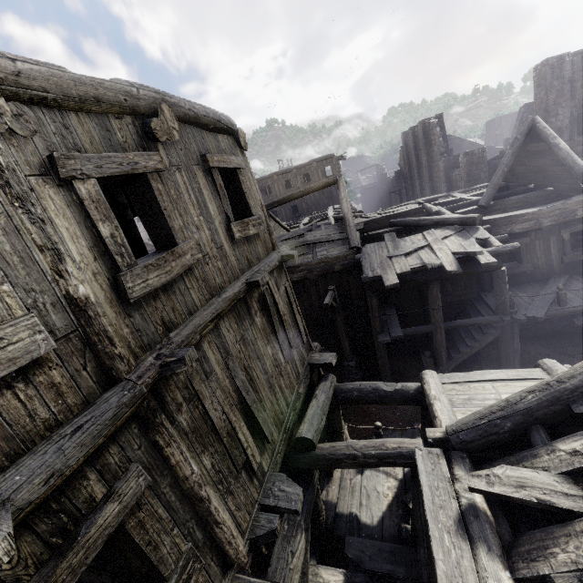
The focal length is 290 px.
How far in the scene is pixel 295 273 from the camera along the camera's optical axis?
1412 cm

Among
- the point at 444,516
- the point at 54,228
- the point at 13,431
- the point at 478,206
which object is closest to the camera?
the point at 13,431

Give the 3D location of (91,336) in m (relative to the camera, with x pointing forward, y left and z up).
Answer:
(2.57, 1.77, -0.40)

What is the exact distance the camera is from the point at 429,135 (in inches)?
1099

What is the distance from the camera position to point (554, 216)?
1138 cm

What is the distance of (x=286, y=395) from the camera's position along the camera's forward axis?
5801 millimetres

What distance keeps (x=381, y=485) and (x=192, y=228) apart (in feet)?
24.3

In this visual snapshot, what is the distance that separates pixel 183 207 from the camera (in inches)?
159

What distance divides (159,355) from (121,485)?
3.74 feet

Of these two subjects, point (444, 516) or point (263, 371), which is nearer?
point (444, 516)

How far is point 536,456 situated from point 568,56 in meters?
25.5

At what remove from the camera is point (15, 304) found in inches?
84.6

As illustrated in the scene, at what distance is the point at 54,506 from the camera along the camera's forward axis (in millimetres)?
2133

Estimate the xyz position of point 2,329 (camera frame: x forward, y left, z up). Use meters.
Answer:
(1.99, 1.98, -0.26)

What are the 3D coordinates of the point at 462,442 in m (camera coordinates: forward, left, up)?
(4.12, -2.41, -2.13)

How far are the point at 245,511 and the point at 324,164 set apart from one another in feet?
103

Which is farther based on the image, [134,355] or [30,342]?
[134,355]

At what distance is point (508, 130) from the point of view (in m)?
48.5

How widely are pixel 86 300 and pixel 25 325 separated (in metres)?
0.50

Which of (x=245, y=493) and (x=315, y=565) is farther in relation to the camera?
(x=315, y=565)

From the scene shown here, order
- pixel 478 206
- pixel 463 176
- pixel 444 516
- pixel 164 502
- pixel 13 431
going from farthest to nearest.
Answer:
pixel 463 176
pixel 478 206
pixel 444 516
pixel 164 502
pixel 13 431

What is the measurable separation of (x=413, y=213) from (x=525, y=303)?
896 cm

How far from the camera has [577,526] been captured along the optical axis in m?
2.73
